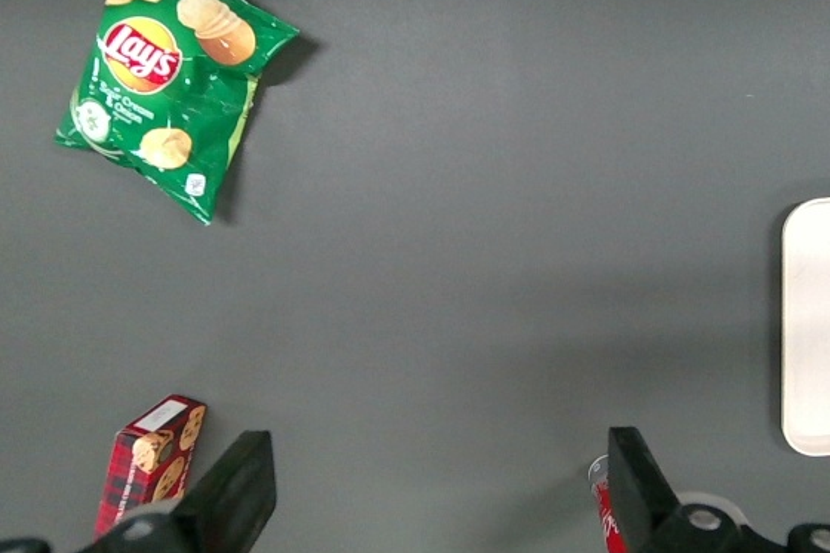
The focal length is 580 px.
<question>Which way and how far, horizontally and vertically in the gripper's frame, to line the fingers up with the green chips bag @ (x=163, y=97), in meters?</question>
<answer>0.254 m left, 0.124 m up</answer>
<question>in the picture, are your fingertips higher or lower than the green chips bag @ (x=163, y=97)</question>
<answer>lower</answer>
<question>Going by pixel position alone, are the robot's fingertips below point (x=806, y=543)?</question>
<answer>no</answer>
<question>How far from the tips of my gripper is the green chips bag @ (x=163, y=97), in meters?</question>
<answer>roughly 0.450 m</answer>
